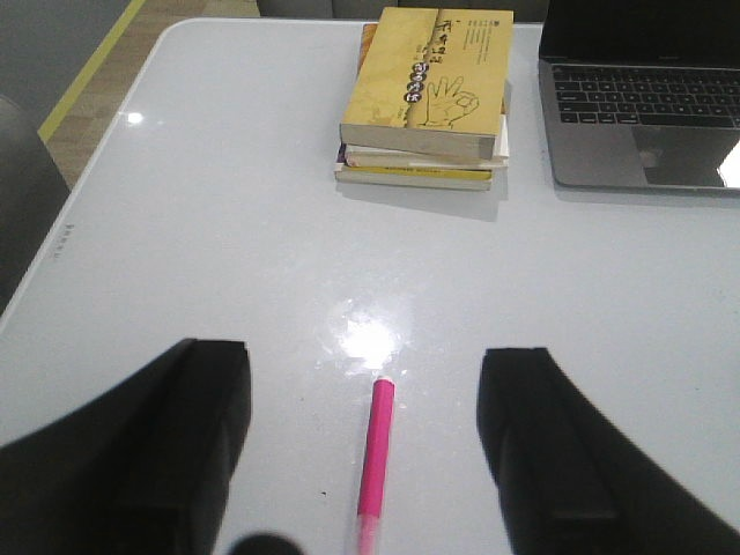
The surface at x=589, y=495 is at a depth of 3.0 inches.
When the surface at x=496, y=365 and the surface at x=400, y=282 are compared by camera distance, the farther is the surface at x=400, y=282.
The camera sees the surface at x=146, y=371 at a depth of 3.8 inches.
